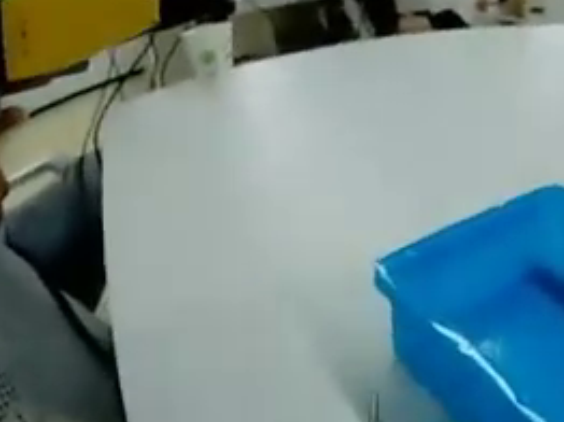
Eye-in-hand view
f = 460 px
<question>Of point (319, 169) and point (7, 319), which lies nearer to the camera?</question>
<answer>point (7, 319)</answer>
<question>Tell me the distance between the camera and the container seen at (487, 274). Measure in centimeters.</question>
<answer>about 20.3 cm</answer>
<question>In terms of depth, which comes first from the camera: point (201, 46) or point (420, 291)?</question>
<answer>point (420, 291)</answer>
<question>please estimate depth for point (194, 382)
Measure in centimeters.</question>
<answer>about 20.9 cm</answer>
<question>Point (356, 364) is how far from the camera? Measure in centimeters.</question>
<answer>about 20.0 cm</answer>
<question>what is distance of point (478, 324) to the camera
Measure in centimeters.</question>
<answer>about 20.0 cm</answer>
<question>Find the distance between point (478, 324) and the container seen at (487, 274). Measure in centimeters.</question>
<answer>about 2.5 cm</answer>
